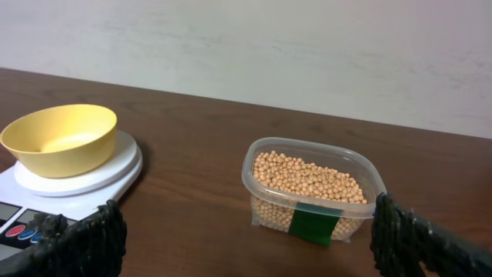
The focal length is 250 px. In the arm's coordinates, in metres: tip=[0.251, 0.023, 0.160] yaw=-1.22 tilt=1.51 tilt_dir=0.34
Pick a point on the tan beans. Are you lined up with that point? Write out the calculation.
Tan beans: pixel (307, 177)
Where the gripper would land, going straight down: below the image
Gap right in the image ≈ 0.086 m
Gap up in the image ≈ 0.178 m
Image right, in the arm's axes = (cos(yaw), sin(yaw)) = (cos(-1.22), sin(-1.22)) = (0.344, -0.939)
Image up, in the arm's axes = (-sin(yaw), cos(yaw)) = (0.939, 0.344)
Move = gap right × image right + gap up × image up = 0.086 × (0.344, -0.939) + 0.178 × (0.939, 0.344) = (0.197, -0.020) m
Goal = tip + move = (0.251, 0.023) + (0.197, -0.020) = (0.448, 0.003) m
Distance to move = √(0.197² + (-0.020)²) = 0.198 m
Lined up (within 0.02 m)? 0.198 ≥ 0.02, so no
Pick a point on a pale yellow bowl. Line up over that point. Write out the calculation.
Pale yellow bowl: pixel (61, 138)
Where the gripper would land, going straight down: below the image
Gap right in the image ≈ -0.243 m
Gap up in the image ≈ 0.229 m
Image right, in the arm's axes = (cos(yaw), sin(yaw)) = (cos(-1.22), sin(-1.22)) = (0.344, -0.939)
Image up, in the arm's axes = (-sin(yaw), cos(yaw)) = (0.939, 0.344)
Move = gap right × image right + gap up × image up = -0.243 × (0.344, -0.939) + 0.229 × (0.939, 0.344) = (0.131, 0.307) m
Goal = tip + move = (0.251, 0.023) + (0.131, 0.307) = (0.382, 0.330) m
Distance to move = √(0.131² + 0.307²) = 0.334 m
Already lined up (within 0.02 m)? 0.334 ≥ 0.02, so no
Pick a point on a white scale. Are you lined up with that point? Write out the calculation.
White scale: pixel (24, 207)
Where the gripper would land, going straight down: below the image
Gap right in the image ≈ -0.233 m
Gap up in the image ≈ 0.136 m
Image right, in the arm's axes = (cos(yaw), sin(yaw)) = (cos(-1.22), sin(-1.22)) = (0.344, -0.939)
Image up, in the arm's axes = (-sin(yaw), cos(yaw)) = (0.939, 0.344)
Move = gap right × image right + gap up × image up = -0.233 × (0.344, -0.939) + 0.136 × (0.939, 0.344) = (0.048, 0.266) m
Goal = tip + move = (0.251, 0.023) + (0.048, 0.266) = (0.299, 0.289) m
Distance to move = √(0.048² + 0.266²) = 0.270 m
Lined up (within 0.02 m)? 0.270 ≥ 0.02, so no
